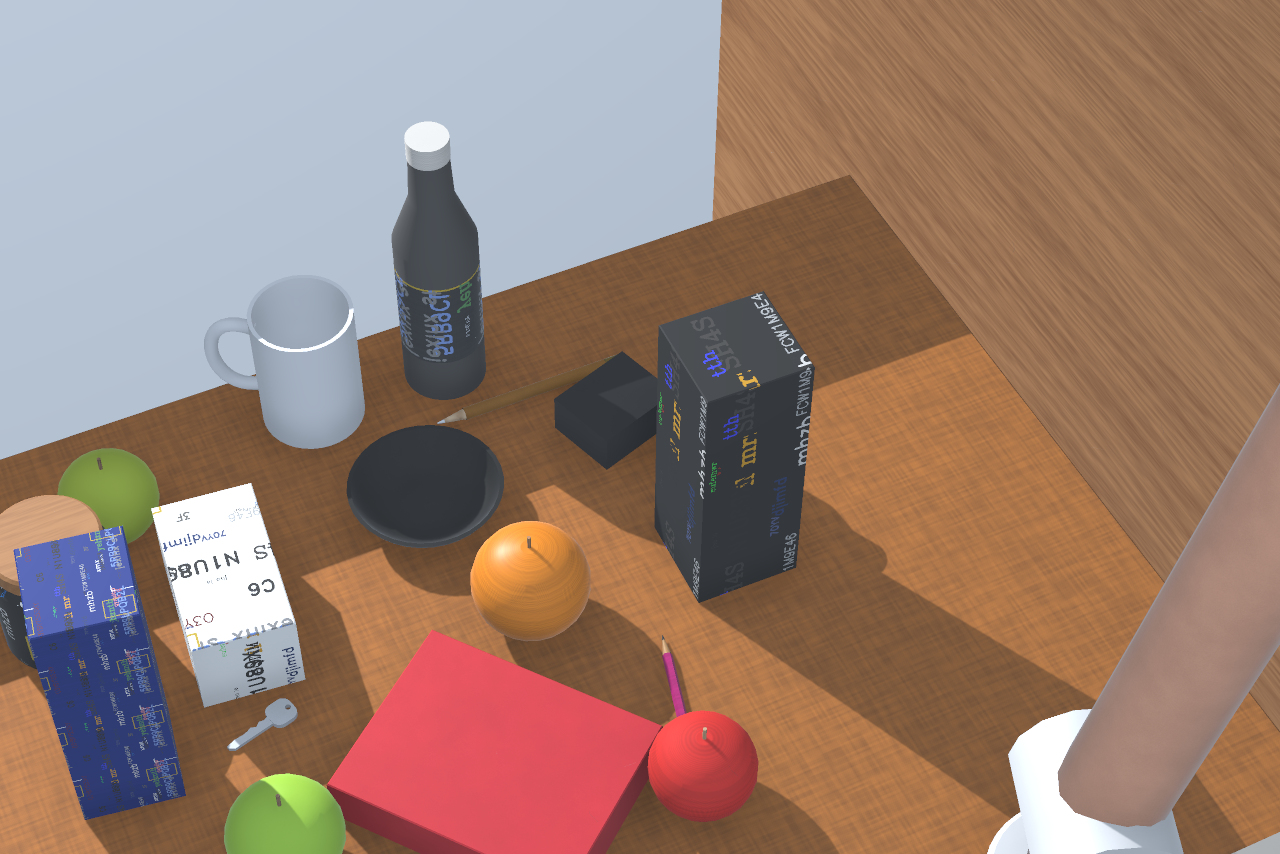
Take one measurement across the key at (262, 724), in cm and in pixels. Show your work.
Physical span: about 5.1 cm
Opposite edges: (227, 748), (293, 705)
Span in pixels = sqrt((293 - 227)^2 + (748 - 705)^2) = 79 px
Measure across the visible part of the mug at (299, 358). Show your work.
Physical span: about 12.1 cm
Opposite edges: (255, 296), (352, 432)
Span in pixels = sqrt((352 - 255)^2 + (432 - 296)^2) = 167 px
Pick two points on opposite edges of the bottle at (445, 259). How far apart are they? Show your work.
Physical span: about 5.9 cm
Opposite edges: (394, 264), (479, 256)
Span in pixels = sqrt((479 - 394)^2 + (264 - 256)^2) = 85 px
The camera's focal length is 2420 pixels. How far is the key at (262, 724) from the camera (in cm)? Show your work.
Distance from the camera = focal length * physical span / span in pixels = 2420 * 5.1 / 79 = 156.2 cm
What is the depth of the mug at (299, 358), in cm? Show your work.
Distance from the camera = focal length * physical span / span in pixels = 2420 * 12.1 / 167 = 175.3 cm
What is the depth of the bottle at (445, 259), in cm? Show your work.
Distance from the camera = focal length * physical span / span in pixels = 2420 * 5.9 / 85 = 168.0 cm
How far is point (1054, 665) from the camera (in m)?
1.61
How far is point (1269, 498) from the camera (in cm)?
116.3
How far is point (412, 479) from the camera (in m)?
1.71
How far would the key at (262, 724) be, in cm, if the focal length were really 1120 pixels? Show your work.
Distance from the camera = focal length * physical span / span in pixels = 1120 * 5.1 / 79 = 72.3 cm
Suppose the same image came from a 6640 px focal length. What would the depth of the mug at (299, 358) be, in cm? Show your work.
Distance from the camera = focal length * physical span / span in pixels = 6640 * 12.1 / 167 = 481.1 cm
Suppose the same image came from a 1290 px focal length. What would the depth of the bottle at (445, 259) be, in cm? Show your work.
Distance from the camera = focal length * physical span / span in pixels = 1290 * 5.9 / 85 = 89.5 cm
